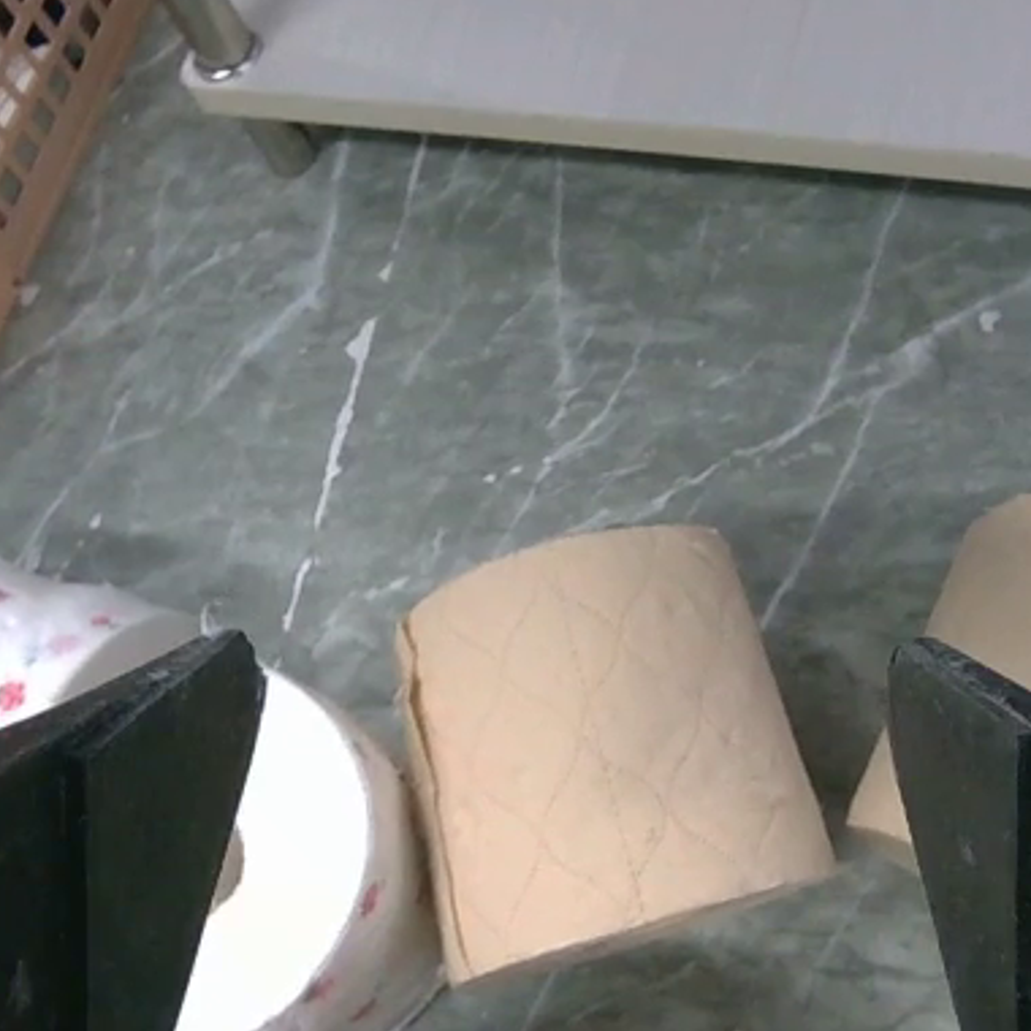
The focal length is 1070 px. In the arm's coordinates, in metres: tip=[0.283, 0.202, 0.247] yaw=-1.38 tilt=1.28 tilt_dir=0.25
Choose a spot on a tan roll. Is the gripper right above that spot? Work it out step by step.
Tan roll: at (606, 742)
Where the gripper would land: (697, 796)
Gap right in the image ≈ -0.023 m
Gap up in the image ≈ 0.014 m
Image right, in the arm's axes = (cos(yaw), sin(yaw)) = (cos(-1.38), sin(-1.38)) = (0.190, -0.982)
Image up, in the arm's axes = (-sin(yaw), cos(yaw)) = (0.982, 0.190)
Move = gap right × image right + gap up × image up = -0.023 × (0.190, -0.982) + 0.014 × (0.982, 0.190) = (0.009, 0.025) m
Goal = tip + move = (0.283, 0.202) + (0.009, 0.025) = (0.292, 0.227) m
Length of the move = √(0.009² + 0.025²) = 0.027 m
Lined up (within 0.02 m)? 0.027 ≥ 0.02, so no
